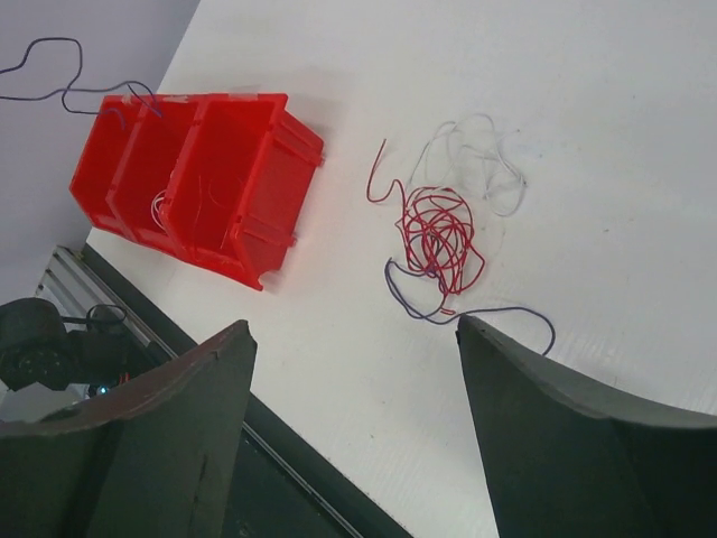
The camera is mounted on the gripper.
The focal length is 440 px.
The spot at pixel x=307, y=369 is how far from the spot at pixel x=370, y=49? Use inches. approximately 13.2 inches
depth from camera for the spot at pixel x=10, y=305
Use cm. approximately 45.8 centimeters
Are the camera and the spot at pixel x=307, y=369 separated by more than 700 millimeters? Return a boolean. false
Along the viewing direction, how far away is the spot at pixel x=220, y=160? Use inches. approximately 18.8 inches
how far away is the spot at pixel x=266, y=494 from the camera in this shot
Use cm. approximately 39.2 centimeters
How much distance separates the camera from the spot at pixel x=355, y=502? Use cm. approximately 35.2 centimeters
